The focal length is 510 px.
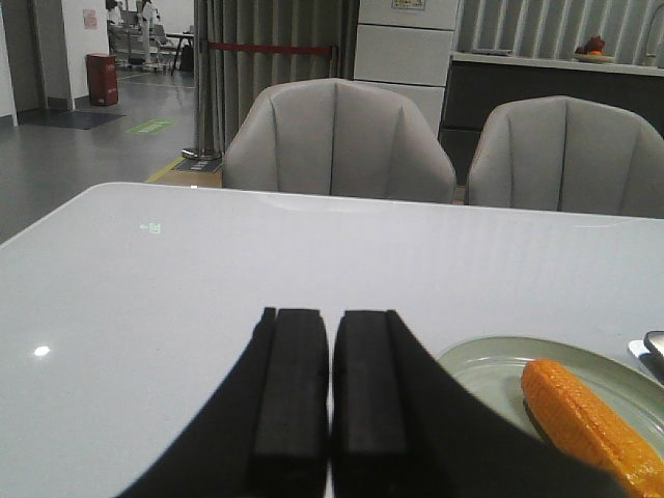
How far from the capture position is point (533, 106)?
3.901 ft

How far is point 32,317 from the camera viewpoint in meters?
0.476

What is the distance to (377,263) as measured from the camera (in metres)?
0.639

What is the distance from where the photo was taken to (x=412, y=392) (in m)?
0.081

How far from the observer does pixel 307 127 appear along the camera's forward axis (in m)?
1.134

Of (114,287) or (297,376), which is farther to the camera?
(114,287)

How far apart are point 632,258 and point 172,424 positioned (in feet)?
2.101

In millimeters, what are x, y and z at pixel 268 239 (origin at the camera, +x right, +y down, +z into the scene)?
(-87, 18, 685)

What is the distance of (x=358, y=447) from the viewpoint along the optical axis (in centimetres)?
7.6

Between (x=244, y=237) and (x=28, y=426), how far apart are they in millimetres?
369

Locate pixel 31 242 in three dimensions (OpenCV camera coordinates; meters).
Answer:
(-0.366, 0.020, 0.624)

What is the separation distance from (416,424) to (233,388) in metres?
0.030

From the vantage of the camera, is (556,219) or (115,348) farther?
(556,219)

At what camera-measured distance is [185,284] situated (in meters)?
0.554

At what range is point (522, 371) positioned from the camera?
16.77 inches

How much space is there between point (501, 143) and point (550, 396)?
2.829 ft
